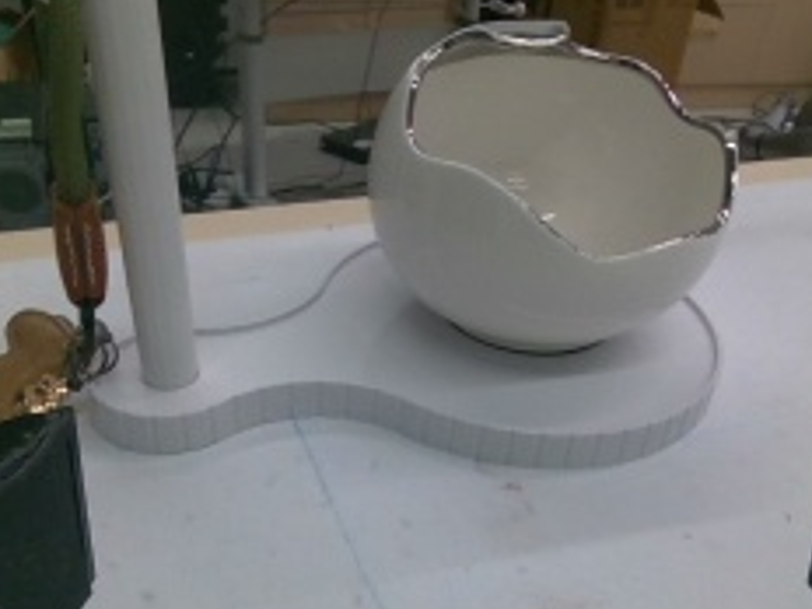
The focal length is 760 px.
- 30cm wide hole, the egg-shaped white bowl pass or not
(1) Yes (2) No
- 1
- Which of the egg-shaped white bowl or the white post at column 124, row 43 is the shorter distance from the camera?
(1) the white post (2) the egg-shaped white bowl
- 1
